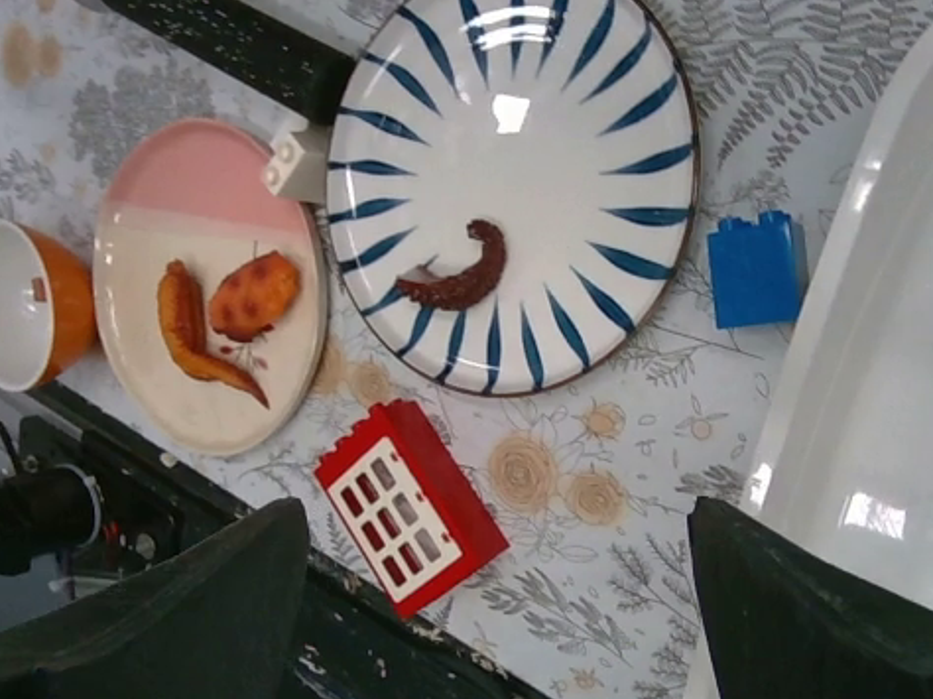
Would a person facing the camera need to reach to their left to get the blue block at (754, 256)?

Yes

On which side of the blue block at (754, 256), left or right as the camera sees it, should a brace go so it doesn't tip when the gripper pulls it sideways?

Left

